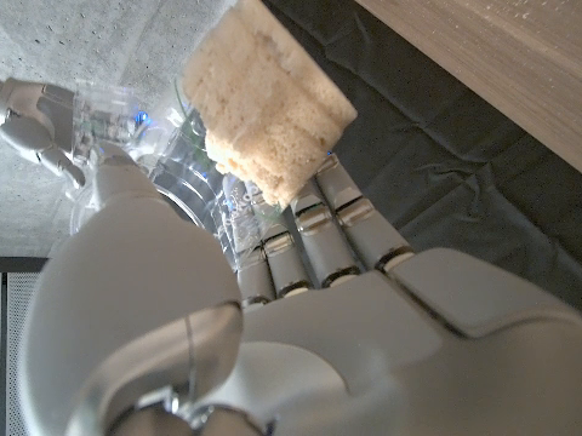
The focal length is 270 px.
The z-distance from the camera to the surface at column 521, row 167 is 43.8 centimetres.
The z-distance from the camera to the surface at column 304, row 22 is 70.9 centimetres.
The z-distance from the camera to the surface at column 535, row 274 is 41.2 centimetres.
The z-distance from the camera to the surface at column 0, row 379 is 83.7 centimetres.
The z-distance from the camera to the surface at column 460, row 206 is 46.6 centimetres.
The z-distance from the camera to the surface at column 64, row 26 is 66.4 centimetres.
